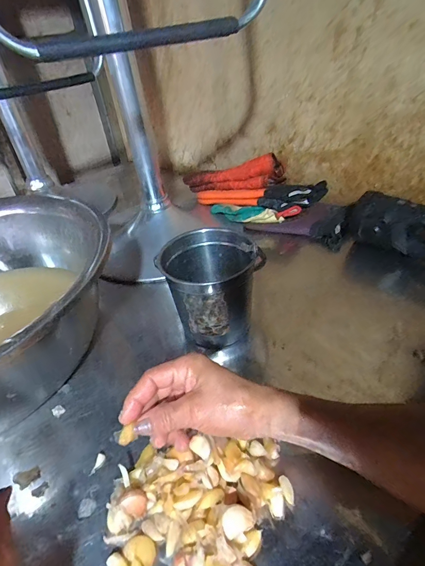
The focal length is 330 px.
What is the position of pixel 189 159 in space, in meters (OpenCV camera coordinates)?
(-0.072, -0.386, 1.040)

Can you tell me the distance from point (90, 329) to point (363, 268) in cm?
51.9

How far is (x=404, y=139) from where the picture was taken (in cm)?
61.0

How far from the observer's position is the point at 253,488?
0.323 m

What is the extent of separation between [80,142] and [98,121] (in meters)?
0.102

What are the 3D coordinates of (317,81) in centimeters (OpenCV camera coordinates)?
(20.7, -39.7, 65.7)

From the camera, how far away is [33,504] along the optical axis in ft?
1.154

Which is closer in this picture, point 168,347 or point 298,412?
point 298,412

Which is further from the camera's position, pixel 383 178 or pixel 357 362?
pixel 383 178

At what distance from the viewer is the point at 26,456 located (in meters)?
0.393

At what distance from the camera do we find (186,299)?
0.435 metres

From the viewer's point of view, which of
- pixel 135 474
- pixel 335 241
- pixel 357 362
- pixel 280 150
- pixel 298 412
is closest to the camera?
pixel 298 412

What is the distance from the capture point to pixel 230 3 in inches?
27.00

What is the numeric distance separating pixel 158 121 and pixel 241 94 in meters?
0.351

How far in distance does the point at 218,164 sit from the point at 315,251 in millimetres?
435

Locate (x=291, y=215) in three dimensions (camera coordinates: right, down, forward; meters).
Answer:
(0.174, -0.148, 0.731)

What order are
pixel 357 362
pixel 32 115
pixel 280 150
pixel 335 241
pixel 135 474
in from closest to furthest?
pixel 135 474 → pixel 357 362 → pixel 335 241 → pixel 280 150 → pixel 32 115

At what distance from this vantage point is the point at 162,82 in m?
0.963

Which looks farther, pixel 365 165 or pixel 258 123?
pixel 258 123

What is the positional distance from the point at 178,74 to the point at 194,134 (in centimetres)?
15.5

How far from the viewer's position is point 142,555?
30.2 centimetres

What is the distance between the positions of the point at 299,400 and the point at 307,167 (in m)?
0.610

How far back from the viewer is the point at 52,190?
0.940 metres
